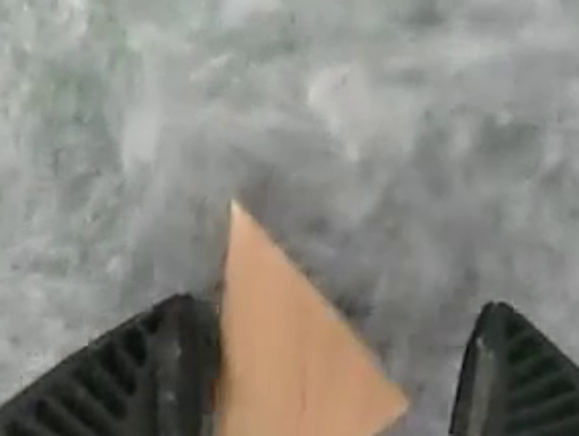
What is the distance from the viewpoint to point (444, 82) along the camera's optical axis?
0.117 meters

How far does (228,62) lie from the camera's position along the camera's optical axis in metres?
0.111

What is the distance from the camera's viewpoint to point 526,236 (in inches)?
4.94

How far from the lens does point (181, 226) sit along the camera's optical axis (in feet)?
0.383

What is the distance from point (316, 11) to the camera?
11.1 cm

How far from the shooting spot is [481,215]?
12.3 cm

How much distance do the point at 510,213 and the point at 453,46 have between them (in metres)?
0.024

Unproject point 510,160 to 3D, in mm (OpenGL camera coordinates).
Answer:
(29, 7, -122)

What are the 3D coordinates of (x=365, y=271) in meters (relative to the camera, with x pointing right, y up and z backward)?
(0.010, -0.007, -0.123)

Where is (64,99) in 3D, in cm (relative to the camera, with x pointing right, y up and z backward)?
(-2.7, 1.4, -10.9)

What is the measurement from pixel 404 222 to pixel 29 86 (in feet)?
0.165

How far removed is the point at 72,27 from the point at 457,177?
5.2 cm

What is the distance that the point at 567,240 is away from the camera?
0.127m

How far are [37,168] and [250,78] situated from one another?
0.028 meters

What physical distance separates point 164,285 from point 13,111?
29 mm

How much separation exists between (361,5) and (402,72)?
0.010 m

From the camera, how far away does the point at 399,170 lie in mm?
119

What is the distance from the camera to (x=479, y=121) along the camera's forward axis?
11.9 cm
